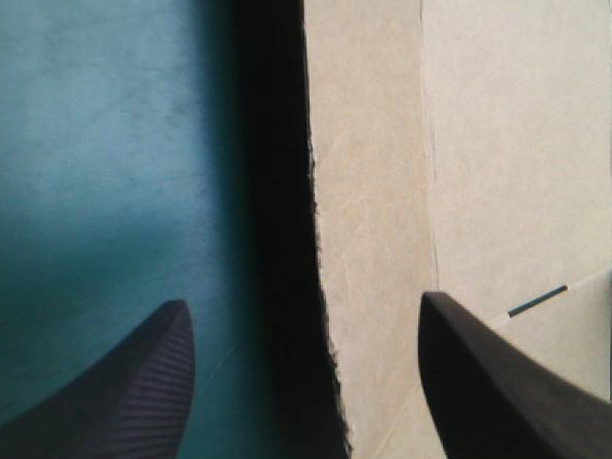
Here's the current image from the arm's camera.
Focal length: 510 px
[request] Let me know the depth of the surface at (482,170).
[reply] The camera is 28 cm from the surface at (482,170).
[request] How much distance separates the camera from the surface at (66,213)?
[reply] Close to 16 cm.
[request] Find the depth of the surface at (255,178).
[reply] About 20 cm.
[request] What's nearer the camera in this picture, the surface at (13,264) or the surface at (416,63)?
[reply] The surface at (13,264).
[request] What is the distance between the camera and the surface at (108,290)?
[reply] 17 cm.
